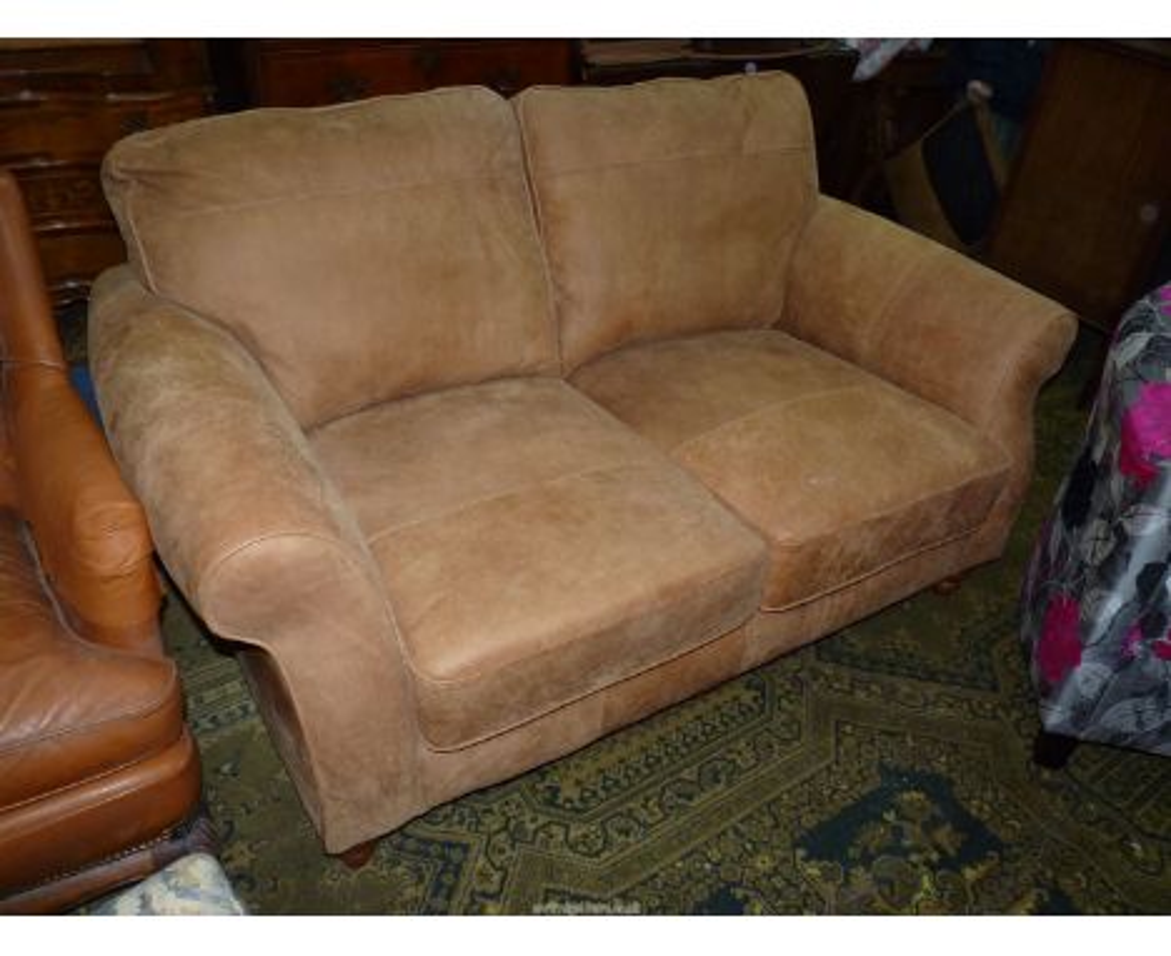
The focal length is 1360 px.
Let me know the depth of the sofa back cushion at (349, 244). A rough figure will do. Answer in a sentence.
The depth is 7 feet.

Which of these is closer to the viewer: the rolled sofa arm at (261, 549) or the sofa seat cushion at (531, 549)? Tell me briefly.
Looks like the rolled sofa arm.

What distance separates the spot at pixel (1099, 676) from the camera? A rough figure will do. Answer in a sentence.
It's roughly 7 feet from the lens.

distance camera the spot at pixel (334, 762)
A rough figure will do. Answer in a sentence.
It's about 6 feet away.

